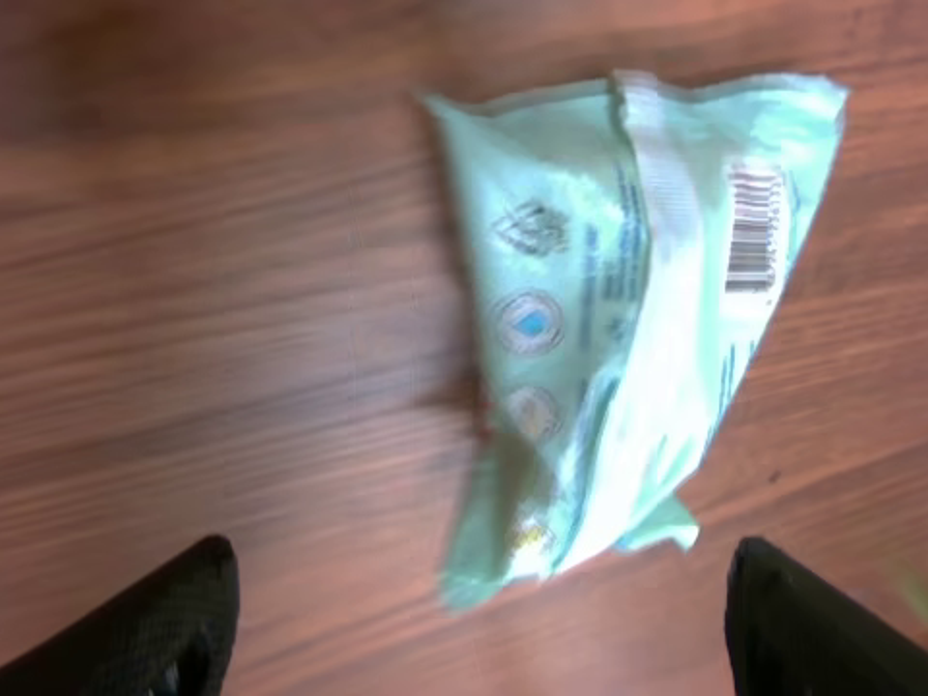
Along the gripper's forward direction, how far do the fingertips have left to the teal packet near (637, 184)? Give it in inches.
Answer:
~1.6 inches
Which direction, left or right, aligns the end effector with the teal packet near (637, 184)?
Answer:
right
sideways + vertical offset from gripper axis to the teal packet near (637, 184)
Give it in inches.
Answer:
right 1.1 inches; up 2.0 inches
